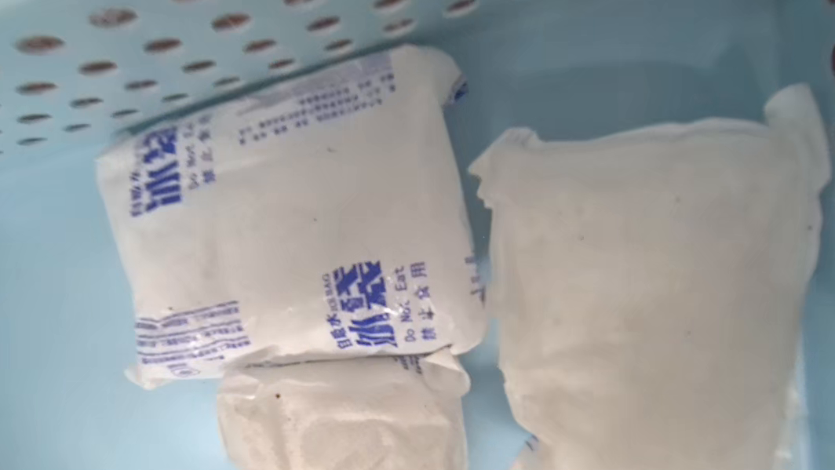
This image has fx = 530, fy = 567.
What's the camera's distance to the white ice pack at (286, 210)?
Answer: approximately 12.7 cm
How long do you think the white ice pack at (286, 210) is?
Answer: approximately 8.9 cm
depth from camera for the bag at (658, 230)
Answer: approximately 11.5 cm
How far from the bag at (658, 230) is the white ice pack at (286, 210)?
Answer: approximately 8.3 cm
